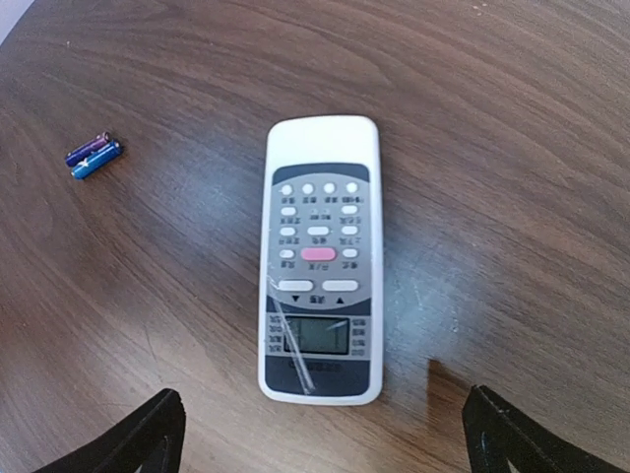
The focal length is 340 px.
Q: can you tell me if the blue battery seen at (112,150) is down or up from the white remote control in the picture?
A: Up.
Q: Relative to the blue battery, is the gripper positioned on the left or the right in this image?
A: Right.
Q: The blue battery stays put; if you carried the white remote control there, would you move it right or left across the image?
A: Left.
